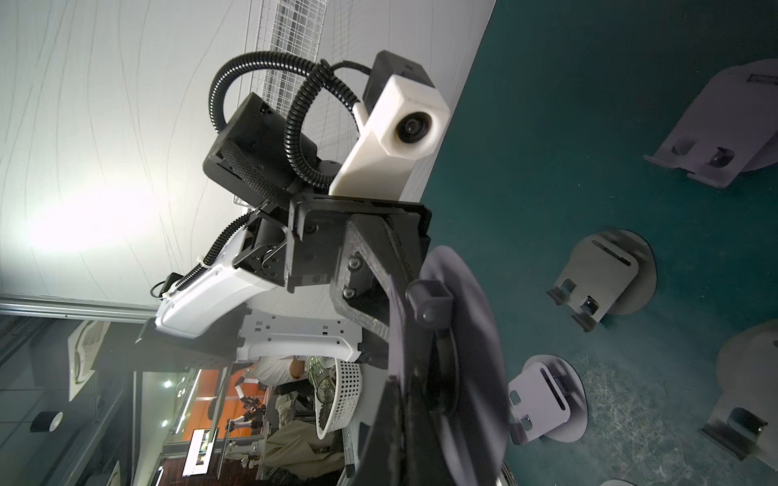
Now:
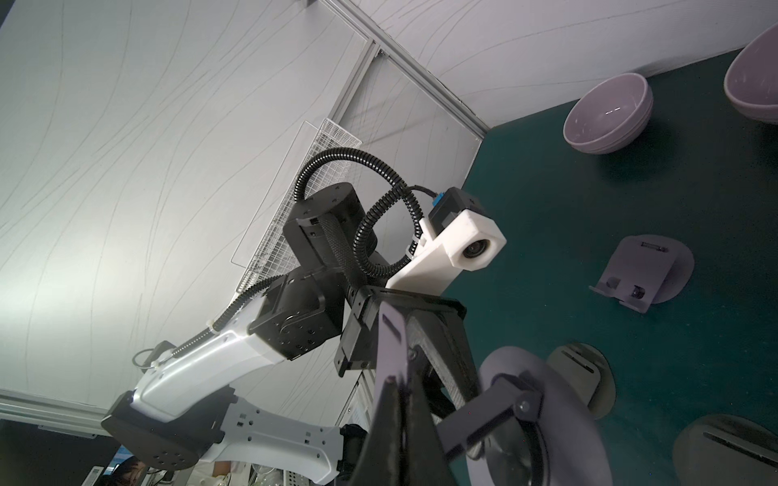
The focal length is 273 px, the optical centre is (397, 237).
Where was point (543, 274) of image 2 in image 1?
[583, 145]
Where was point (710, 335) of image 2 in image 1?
out of view
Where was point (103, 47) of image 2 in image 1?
out of view
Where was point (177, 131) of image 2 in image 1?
[112, 18]
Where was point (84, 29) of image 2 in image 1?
out of view
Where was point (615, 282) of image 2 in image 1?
[686, 145]
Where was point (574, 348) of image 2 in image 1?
[610, 236]
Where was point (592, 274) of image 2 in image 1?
[652, 138]
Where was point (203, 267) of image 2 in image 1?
[206, 182]
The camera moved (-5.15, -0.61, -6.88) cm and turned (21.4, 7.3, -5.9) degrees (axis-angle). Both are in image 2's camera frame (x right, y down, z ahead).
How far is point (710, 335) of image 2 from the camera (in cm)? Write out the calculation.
Same point in image 1: out of view, so can't triangulate
Depth ≈ 27.1 cm
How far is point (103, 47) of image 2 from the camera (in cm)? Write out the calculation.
Same point in image 1: out of view, so can't triangulate
Depth ≈ 50.7 cm
